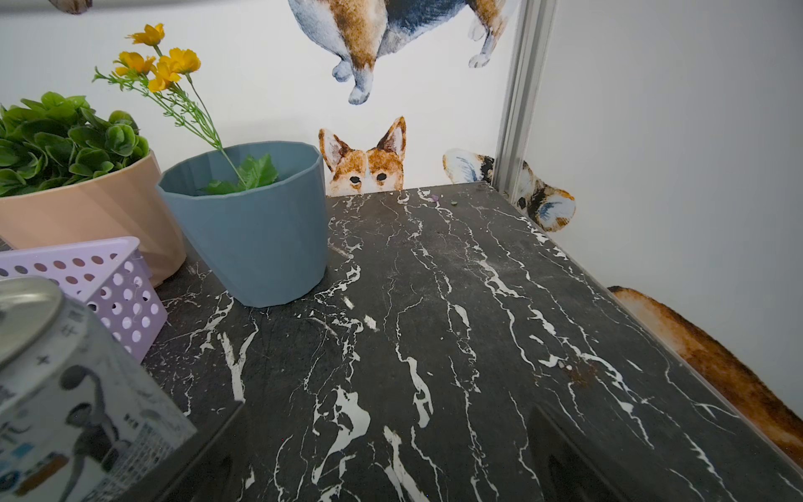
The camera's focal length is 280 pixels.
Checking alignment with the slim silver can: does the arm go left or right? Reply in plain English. My answer: left.
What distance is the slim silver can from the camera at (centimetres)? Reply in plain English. 8.9 cm or so.
